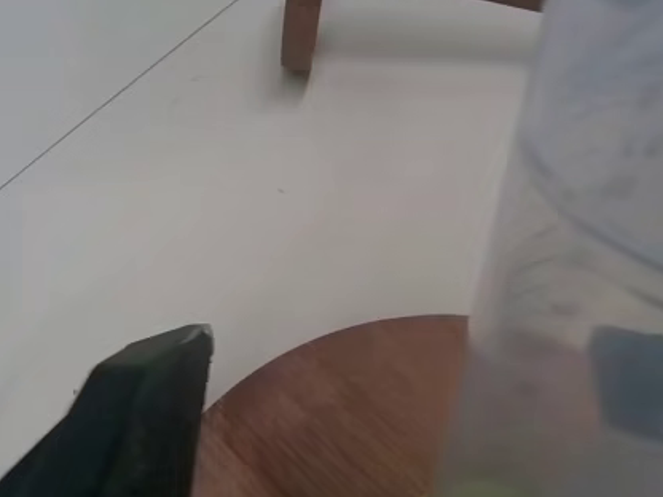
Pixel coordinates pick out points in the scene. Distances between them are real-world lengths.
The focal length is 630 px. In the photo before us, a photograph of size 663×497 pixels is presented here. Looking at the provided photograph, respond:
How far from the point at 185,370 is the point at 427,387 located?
0.078m

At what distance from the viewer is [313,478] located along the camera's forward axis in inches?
5.20

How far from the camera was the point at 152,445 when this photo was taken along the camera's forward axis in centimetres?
7.0

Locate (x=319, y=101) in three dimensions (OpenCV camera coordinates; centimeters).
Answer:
(-0.5, -6.0, 26.0)

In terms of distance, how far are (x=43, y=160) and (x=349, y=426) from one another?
6.50 inches

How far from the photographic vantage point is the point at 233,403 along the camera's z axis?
14.6cm

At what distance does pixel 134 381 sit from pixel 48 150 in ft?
0.641

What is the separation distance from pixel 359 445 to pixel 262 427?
0.022m

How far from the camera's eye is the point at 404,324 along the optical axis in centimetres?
16.2

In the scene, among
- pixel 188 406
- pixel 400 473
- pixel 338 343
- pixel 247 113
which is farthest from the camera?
pixel 247 113

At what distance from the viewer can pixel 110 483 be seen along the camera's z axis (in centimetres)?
6.1

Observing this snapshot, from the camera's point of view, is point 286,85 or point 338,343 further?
point 286,85

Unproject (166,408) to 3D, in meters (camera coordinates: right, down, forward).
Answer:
(-0.020, 0.020, 0.076)

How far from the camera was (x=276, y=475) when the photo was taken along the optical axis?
133 mm

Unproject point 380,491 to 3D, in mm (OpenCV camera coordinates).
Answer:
(10, 52, 130)

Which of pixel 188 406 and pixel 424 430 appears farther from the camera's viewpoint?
pixel 424 430

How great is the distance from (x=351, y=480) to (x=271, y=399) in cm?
2.8

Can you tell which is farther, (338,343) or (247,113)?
(247,113)

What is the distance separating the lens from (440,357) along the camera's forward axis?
0.155 m

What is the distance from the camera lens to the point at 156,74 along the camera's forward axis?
27.9cm

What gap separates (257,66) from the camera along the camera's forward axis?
28.2 centimetres

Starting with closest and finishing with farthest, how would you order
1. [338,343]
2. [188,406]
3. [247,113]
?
1. [188,406]
2. [338,343]
3. [247,113]
